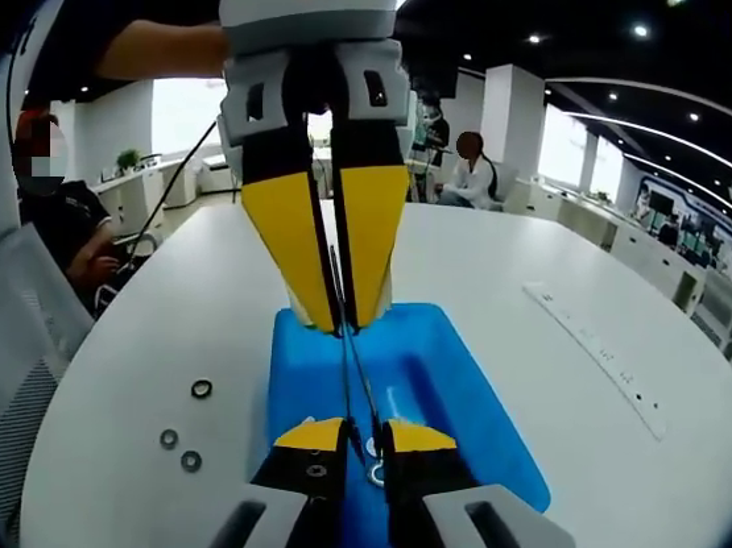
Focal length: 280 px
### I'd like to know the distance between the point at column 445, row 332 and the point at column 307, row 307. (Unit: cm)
~14.1 cm

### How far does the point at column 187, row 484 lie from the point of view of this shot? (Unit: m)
~0.106 m

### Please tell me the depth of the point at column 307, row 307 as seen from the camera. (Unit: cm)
~7.3 cm

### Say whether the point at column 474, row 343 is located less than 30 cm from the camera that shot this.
yes

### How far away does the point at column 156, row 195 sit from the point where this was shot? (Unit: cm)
~261.0 cm

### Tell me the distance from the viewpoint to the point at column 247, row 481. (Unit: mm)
~119 mm

